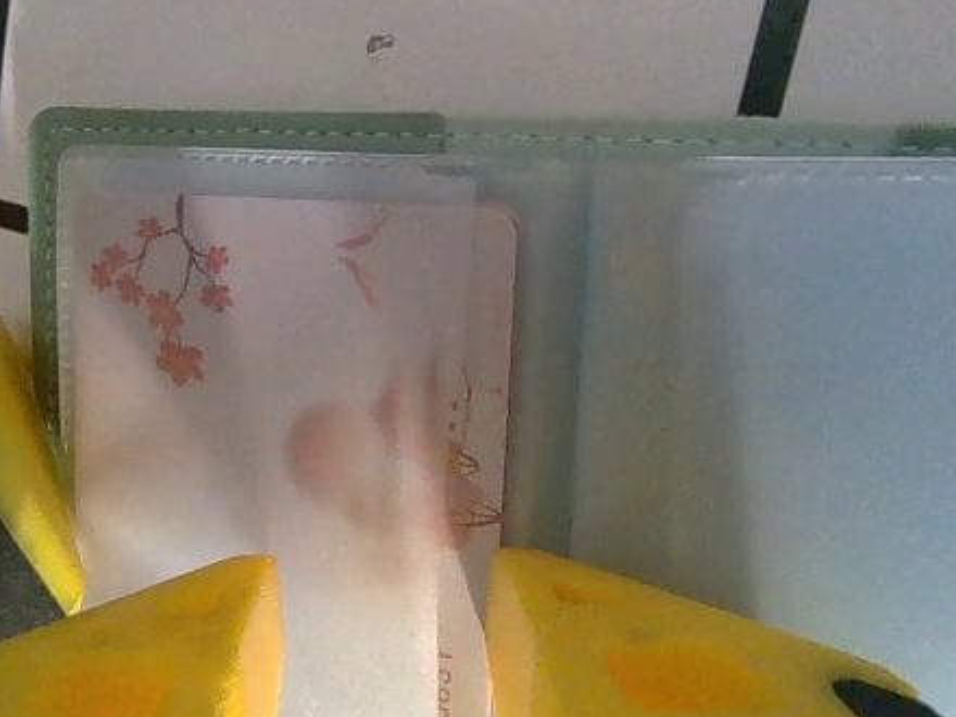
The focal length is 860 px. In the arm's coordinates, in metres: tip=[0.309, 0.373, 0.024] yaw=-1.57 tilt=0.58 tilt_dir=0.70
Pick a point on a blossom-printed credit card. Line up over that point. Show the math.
Blossom-printed credit card: pixel (300, 381)
Going straight down, the gripper lands at: (413, 567)
Offset right in the image ≈ -0.013 m
Offset up in the image ≈ 0.022 m
Image right, in the arm's axes = (cos(yaw), sin(yaw)) = (cos(-1.57), sin(-1.57)) = (0.001, -1.000)
Image up, in the arm's axes = (-sin(yaw), cos(yaw)) = (1.000, 0.001)
Move = offset right × image right + offset up × image up = -0.013 × (0.001, -1.000) + 0.022 × (1.000, 0.001) = (0.022, 0.013) m
New position = tip + move = (0.309, 0.373) + (0.022, 0.013) = (0.331, 0.386) m
Distance to move = √(0.022² + 0.013²) = 0.026 m
Lined up to begin with (within 0.02 m)? 0.026 ≥ 0.02, so no
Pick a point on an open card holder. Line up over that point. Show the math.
Open card holder: pixel (240, 131)
Going straight down, the gripper lands at: (413, 567)
Offset right in the image ≈ -0.021 m
Offset up in the image ≈ 0.053 m
Image right, in the arm's axes = (cos(yaw), sin(yaw)) = (cos(-1.57), sin(-1.57)) = (0.001, -1.000)
Image up, in the arm's axes = (-sin(yaw), cos(yaw)) = (1.000, 0.001)
Move = offset right × image right + offset up × image up = -0.021 × (0.001, -1.000) + 0.053 × (1.000, 0.001) = (0.053, 0.021) m
New position = tip + move = (0.309, 0.373) + (0.053, 0.021) = (0.362, 0.394) m
Distance to move = √(0.053² + 0.021²) = 0.057 m
Lined up to begin with (within 0.02 m)? 0.057 ≥ 0.02, so no
